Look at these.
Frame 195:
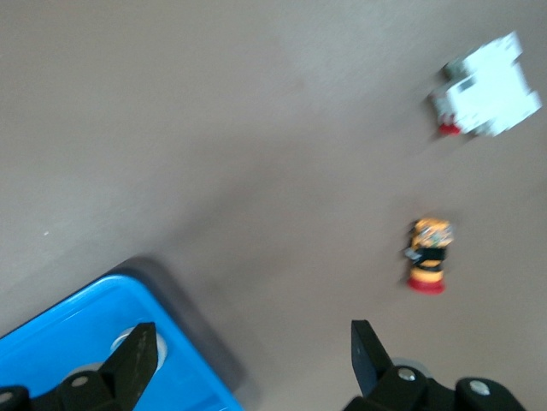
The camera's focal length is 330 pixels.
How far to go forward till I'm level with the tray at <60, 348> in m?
around 0.235 m
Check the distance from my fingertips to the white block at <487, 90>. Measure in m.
around 0.290 m
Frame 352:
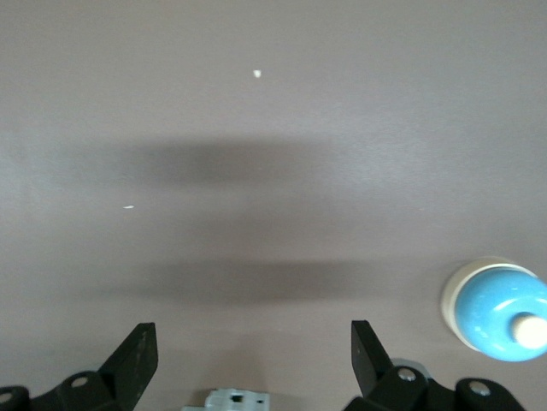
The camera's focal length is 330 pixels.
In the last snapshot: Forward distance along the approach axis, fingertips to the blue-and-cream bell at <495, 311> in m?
around 0.032 m
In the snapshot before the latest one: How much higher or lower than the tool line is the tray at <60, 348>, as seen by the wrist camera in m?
down 0.145 m
